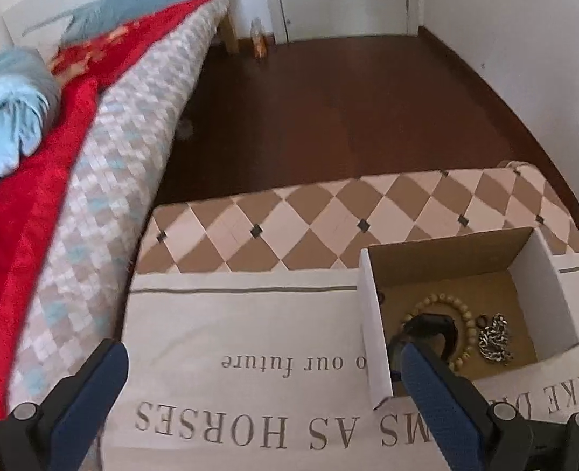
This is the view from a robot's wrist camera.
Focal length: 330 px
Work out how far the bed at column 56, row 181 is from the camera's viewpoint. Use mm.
422
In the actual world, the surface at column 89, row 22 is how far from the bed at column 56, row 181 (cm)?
148.2
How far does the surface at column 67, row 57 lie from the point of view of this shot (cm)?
110.7
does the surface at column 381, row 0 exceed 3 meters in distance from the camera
no
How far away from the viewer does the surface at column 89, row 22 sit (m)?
1.236
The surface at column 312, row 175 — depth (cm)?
108.2
